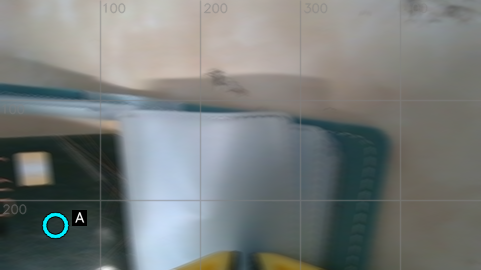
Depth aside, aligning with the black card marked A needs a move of 63 millimeters to the left and 6 millimeters up.
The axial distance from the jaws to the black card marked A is 12 millimeters.
